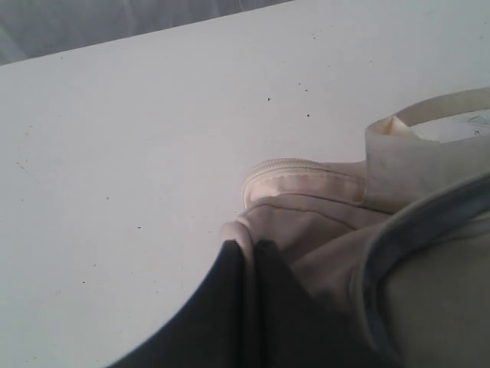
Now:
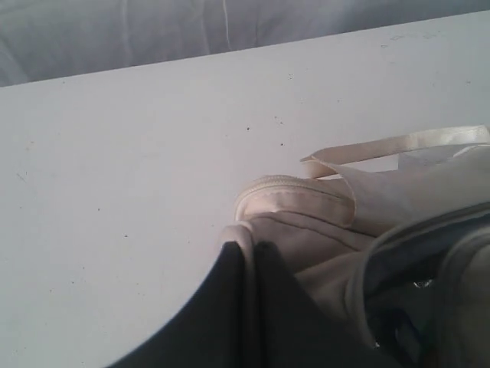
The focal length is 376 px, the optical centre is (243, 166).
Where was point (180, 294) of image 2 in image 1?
hidden
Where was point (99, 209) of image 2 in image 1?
[106, 198]
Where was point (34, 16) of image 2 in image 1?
out of view
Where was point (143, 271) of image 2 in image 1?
[158, 266]
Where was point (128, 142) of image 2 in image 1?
[134, 122]
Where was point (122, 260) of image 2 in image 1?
[135, 254]
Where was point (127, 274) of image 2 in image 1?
[140, 271]
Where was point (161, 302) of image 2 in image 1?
[180, 301]
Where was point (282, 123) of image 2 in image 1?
[306, 90]
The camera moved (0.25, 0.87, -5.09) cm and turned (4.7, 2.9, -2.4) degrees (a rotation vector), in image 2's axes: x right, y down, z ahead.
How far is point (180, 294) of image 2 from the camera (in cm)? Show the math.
In image 1: hidden, so can't triangulate
Depth ≈ 35.8 cm
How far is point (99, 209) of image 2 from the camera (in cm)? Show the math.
In image 1: (106, 198)
Lens distortion: small
Corrected for the turn = (106, 198) rotated by (-4.7, -2.9, 2.4) degrees = (81, 224)
Shift in x = 81 - 99 = -18 px
Pixels from centre = 81 - 243 = -162 px
Depth = (focal length × move right - pixels from centre × move ahead) / shift = (376 × 0.25 - (-162) × (-5.09)) / (-18) = (94 - 824.58) / (-18) = -730.58 / (-18) = 40.6 cm
